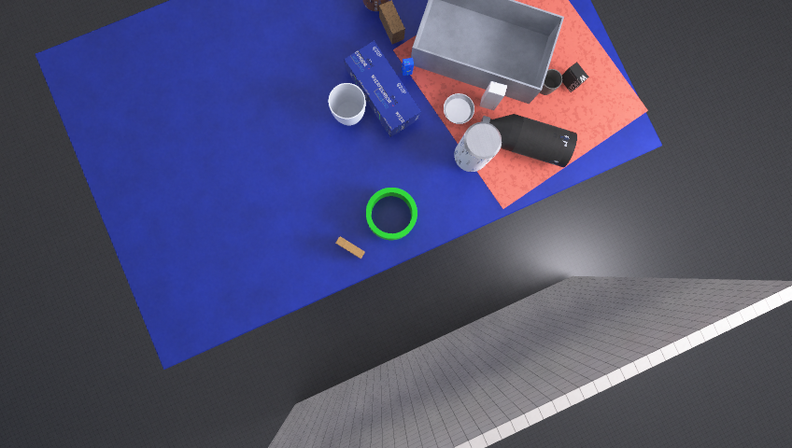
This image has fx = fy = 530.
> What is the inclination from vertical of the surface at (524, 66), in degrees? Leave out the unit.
90
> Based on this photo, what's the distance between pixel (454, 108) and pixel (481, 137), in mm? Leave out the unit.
150
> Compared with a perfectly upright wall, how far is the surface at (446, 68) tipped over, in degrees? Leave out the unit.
0
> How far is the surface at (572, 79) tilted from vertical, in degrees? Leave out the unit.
1
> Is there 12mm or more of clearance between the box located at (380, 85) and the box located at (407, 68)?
Yes.
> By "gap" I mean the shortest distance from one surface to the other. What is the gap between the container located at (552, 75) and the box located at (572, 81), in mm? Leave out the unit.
13
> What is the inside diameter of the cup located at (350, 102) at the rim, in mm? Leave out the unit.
63
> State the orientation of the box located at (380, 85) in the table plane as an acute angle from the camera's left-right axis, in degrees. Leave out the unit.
57
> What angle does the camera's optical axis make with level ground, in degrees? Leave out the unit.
84
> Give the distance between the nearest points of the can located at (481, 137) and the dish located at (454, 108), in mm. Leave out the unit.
29
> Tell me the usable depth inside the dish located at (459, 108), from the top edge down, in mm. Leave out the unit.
12
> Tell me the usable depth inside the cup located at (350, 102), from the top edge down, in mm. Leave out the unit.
73
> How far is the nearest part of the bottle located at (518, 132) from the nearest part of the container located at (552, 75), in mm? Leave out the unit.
67
